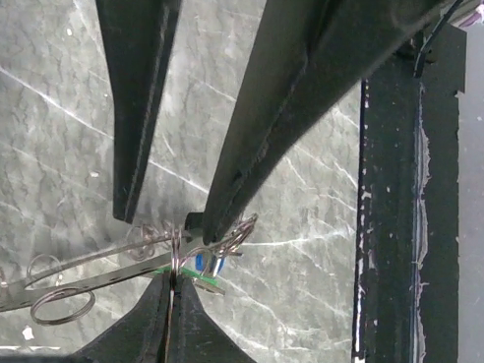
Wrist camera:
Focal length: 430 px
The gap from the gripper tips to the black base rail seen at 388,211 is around 29.2 centimeters.
